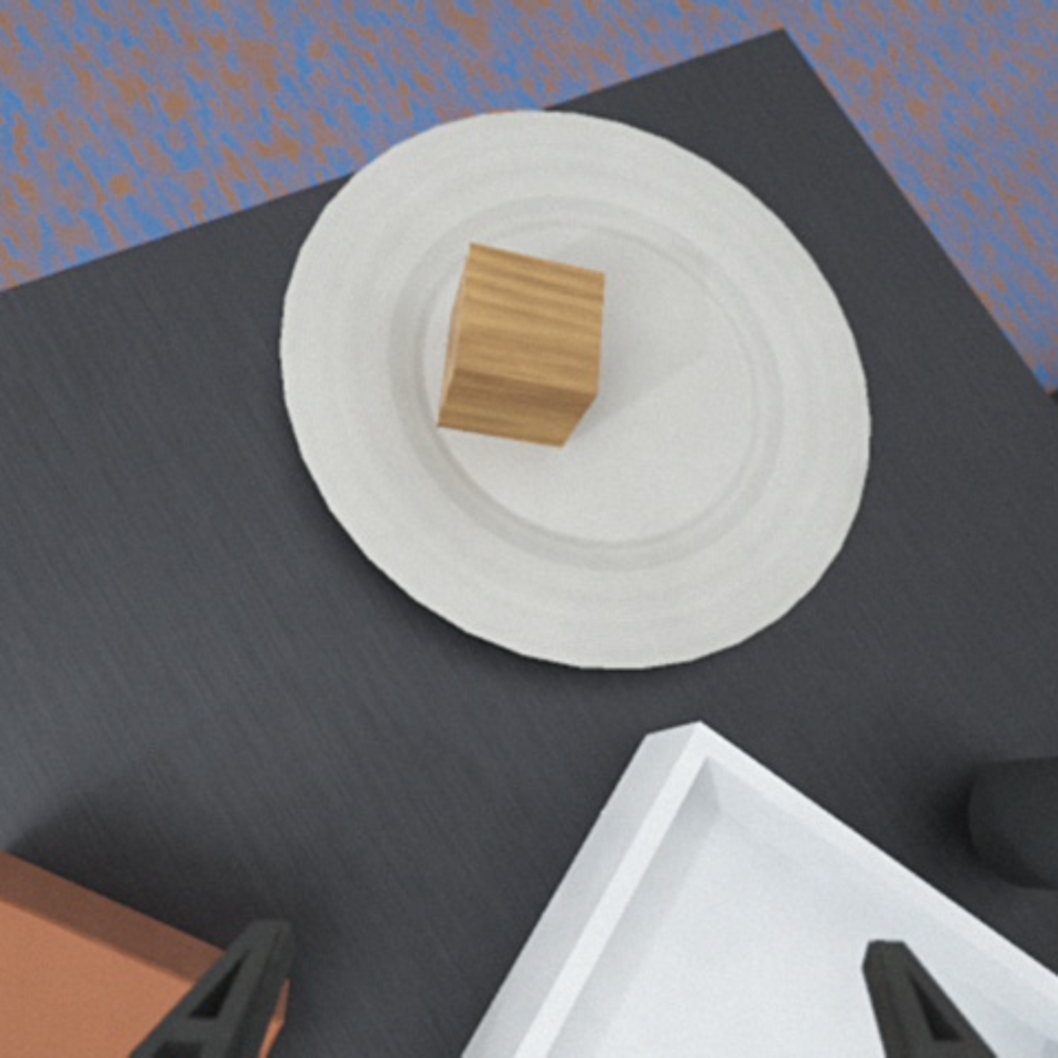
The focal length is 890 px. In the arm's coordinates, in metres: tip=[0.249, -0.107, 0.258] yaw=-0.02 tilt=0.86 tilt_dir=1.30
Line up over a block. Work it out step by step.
Block: at (521, 347)
Spot straight below the gripper: (431, 876)
Error right in the picture ≈ 0.008 m
Error up in the picture ≈ 0.158 m
Picture right, in the arm's axes = (cos(yaw), sin(yaw)) = (cos(-0.02), sin(-0.02)) = (1.000, -0.020)
Picture up, in the arm's axes = (-sin(yaw), cos(yaw)) = (0.020, 1.000)
Move = error right · picture right + error up · picture up = 0.008 · (1.000, -0.020) + 0.158 · (0.020, 1.000) = (0.011, 0.158) m
Goal = tip + move = (0.249, -0.107) + (0.011, 0.158) = (0.260, 0.051) m
Length of the move = √(0.011² + 0.158²) = 0.158 m
Lined up already (within 0.02 m)? 0.158 ≥ 0.02, so no
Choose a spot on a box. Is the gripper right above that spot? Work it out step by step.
Box: at (31, 964)
Spot straight below the gripper: (431, 876)
Error right in the picture ≈ -0.091 m
Error up in the picture ≈ -0.016 m
Picture right, in the arm's axes = (cos(yaw), sin(yaw)) = (cos(-0.02), sin(-0.02)) = (1.000, -0.020)
Picture up, in the arm's axes = (-sin(yaw), cos(yaw)) = (0.020, 1.000)
Move = error right · picture right + error up · picture up = -0.091 · (1.000, -0.020) + (-0.016) · (0.020, 1.000) = (-0.091, -0.014) m
Goal = tip + move = (0.249, -0.107) + (-0.091, -0.014) = (0.158, -0.121) m
Length of the move = √((-0.091)² + (-0.014)²) = 0.092 m
Lined up (within 0.02 m)? 0.092 ≥ 0.02, so no
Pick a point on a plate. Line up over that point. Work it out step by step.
Plate: at (673, 430)
Spot straight below the gripper: (431, 876)
Error right in the picture ≈ 0.078 m
Error up in the picture ≈ 0.161 m
Picture right, in the arm's axes = (cos(yaw), sin(yaw)) = (cos(-0.02), sin(-0.02)) = (1.000, -0.020)
Picture up, in the arm's axes = (-sin(yaw), cos(yaw)) = (0.020, 1.000)
Move = error right · picture right + error up · picture up = 0.078 · (1.000, -0.020) + 0.161 · (0.020, 1.000) = (0.081, 0.159) m
Goal = tip + move = (0.249, -0.107) + (0.081, 0.159) = (0.330, 0.052) m
Length of the move = √(0.081² + 0.159²) = 0.178 m
Lined up already (within 0.02 m)? 0.178 ≥ 0.02, so no
